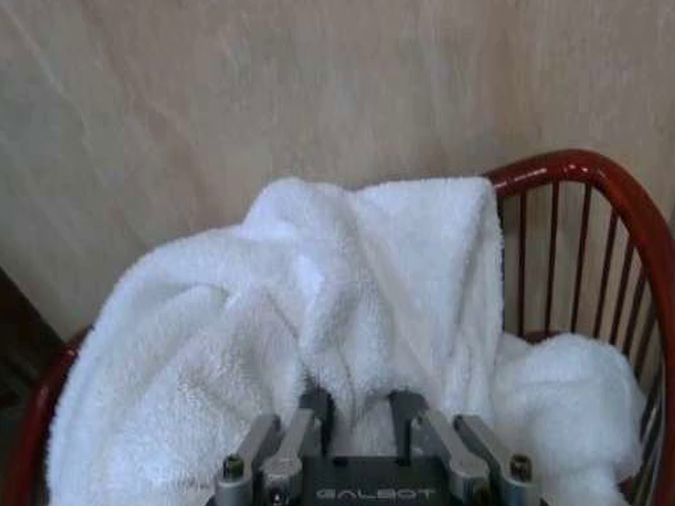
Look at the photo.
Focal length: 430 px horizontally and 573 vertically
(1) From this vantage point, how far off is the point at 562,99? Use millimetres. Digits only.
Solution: 294
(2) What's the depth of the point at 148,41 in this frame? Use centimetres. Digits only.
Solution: 24.8
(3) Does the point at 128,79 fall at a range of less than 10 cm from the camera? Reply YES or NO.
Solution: NO
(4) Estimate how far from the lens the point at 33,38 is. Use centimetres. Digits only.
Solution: 24.1
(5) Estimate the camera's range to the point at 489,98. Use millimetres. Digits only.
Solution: 289
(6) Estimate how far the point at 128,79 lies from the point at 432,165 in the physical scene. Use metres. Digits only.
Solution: 0.203
